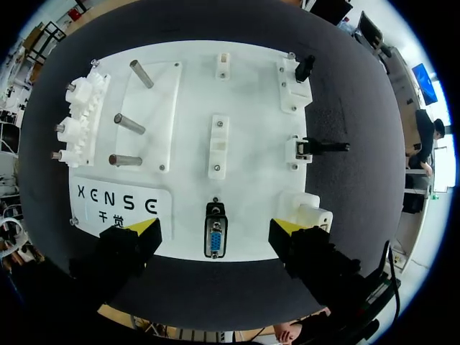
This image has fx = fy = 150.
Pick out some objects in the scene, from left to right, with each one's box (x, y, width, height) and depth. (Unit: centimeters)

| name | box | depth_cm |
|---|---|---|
| white board | [70, 41, 236, 221] | 14.1 |
| metal rod | [109, 155, 33, 11] | 8.8 |
| metal rod | [114, 113, 31, 22] | 8.6 |
| metal rod | [129, 60, 25, 28] | 8.7 |
| white plastic block | [208, 114, 21, 66] | 13.7 |
| white plastic block | [216, 52, 14, 28] | 13.2 |
| white plastic block | [276, 191, 57, 41] | 10.8 |
| white plastic block | [277, 58, 36, 58] | 12.5 |
| white plastic block | [285, 134, 28, 36] | 13.1 |

